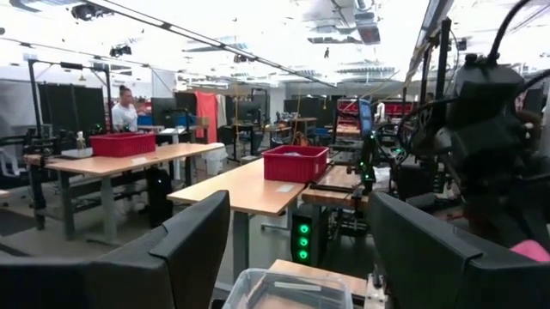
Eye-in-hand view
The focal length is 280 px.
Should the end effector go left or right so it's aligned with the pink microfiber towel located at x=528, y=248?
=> Right.
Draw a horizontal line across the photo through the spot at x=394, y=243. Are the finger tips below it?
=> No.
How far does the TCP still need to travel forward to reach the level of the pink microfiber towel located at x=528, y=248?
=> ~10.0 centimetres.
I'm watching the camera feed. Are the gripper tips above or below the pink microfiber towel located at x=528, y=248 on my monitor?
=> Above.
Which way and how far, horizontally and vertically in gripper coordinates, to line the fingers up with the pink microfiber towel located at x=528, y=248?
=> Right 20.5 centimetres, then down 9.9 centimetres.
